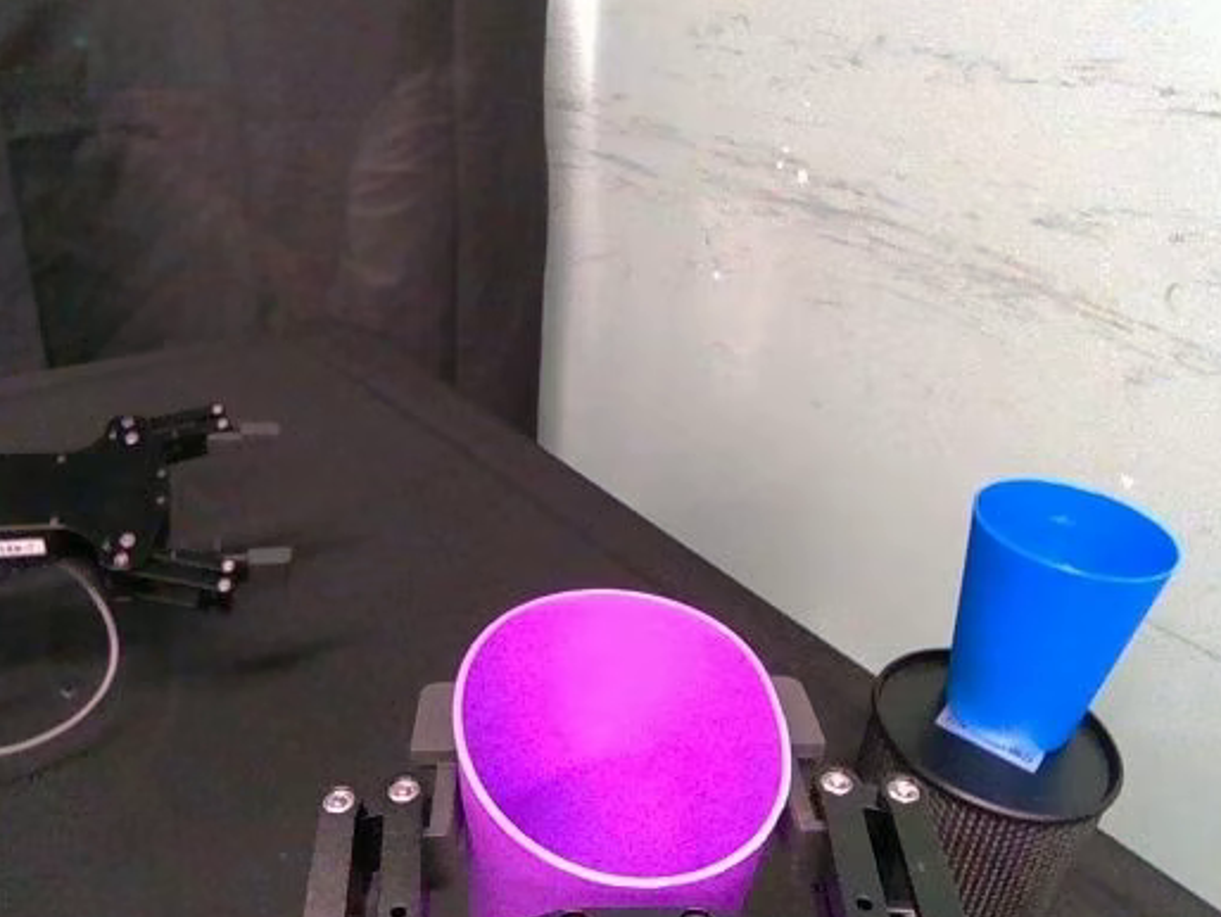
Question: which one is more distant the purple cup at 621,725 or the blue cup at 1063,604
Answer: the blue cup

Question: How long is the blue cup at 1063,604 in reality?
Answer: 94 millimetres

